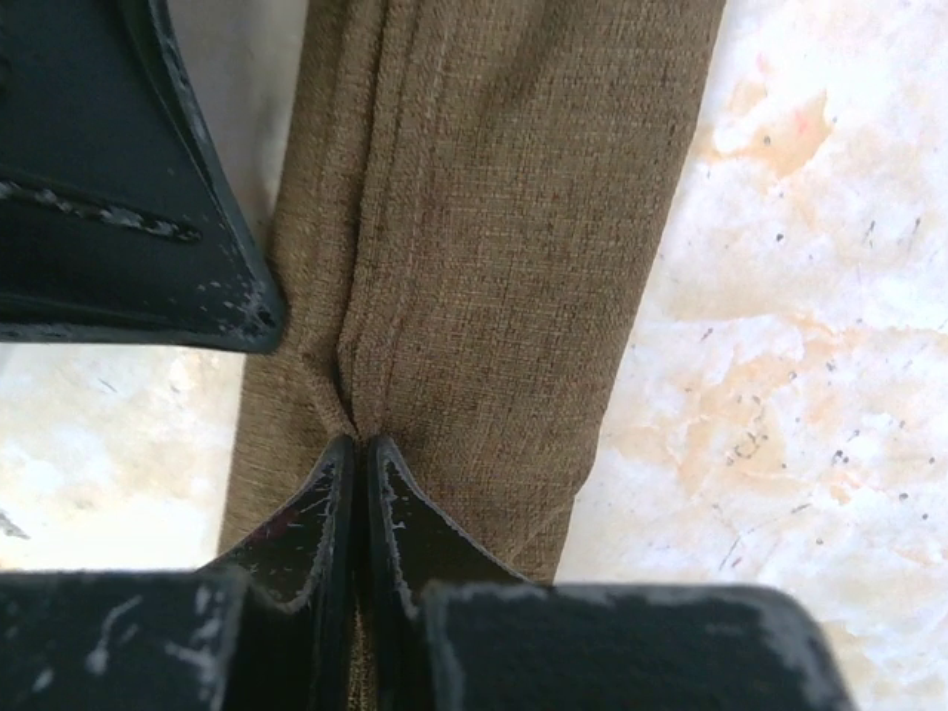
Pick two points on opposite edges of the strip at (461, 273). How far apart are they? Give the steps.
Real size: about 9.0 cm
Opposite edges: (272, 240), (638, 305)
Size in the image = sqrt((638 - 272)^2 + (305 - 240)^2) = 372 px
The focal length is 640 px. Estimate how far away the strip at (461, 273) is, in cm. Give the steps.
Distance = focal length * real size / size in the image = 640 * 9.0 / 372 = 15.5 cm
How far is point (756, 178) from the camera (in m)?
0.156
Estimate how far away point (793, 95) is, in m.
0.151
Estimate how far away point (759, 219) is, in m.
0.159
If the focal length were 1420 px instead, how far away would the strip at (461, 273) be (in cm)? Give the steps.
Distance = focal length * real size / size in the image = 1420 * 9.0 / 372 = 34.4 cm
